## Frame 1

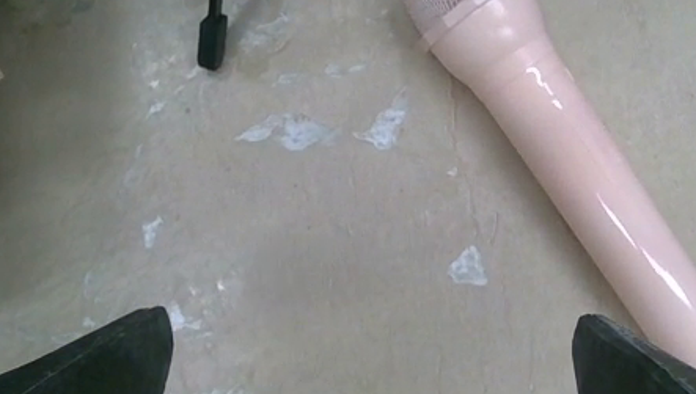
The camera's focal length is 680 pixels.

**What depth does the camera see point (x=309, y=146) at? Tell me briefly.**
Somewhere near 29.1 centimetres.

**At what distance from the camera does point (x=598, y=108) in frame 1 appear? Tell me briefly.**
Roughly 29.1 centimetres from the viewpoint.

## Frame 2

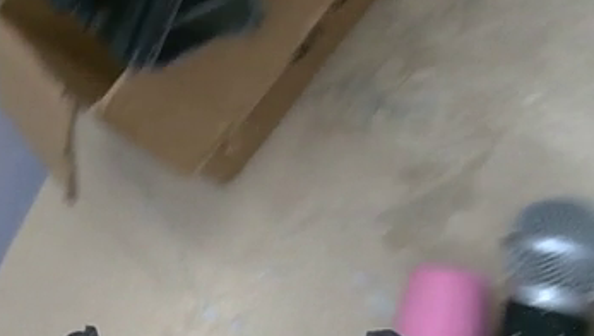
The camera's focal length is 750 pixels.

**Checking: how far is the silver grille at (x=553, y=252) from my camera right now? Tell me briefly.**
About 32.8 centimetres.

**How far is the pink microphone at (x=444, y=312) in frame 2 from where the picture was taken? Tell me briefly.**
34.8 centimetres, roughly.

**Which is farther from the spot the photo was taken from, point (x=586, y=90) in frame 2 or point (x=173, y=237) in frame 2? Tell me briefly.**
Looks like point (x=173, y=237) in frame 2.

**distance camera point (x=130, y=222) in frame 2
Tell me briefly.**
I'd say 51.3 centimetres.

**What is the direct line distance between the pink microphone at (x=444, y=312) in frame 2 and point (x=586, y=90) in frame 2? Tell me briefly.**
I get 14.1 centimetres.

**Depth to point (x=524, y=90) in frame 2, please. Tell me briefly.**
That's 40.7 centimetres.

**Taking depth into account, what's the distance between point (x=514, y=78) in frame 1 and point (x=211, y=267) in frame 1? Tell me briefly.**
Close to 14.5 centimetres.

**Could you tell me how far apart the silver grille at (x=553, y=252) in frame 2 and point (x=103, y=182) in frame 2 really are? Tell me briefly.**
~32.7 centimetres

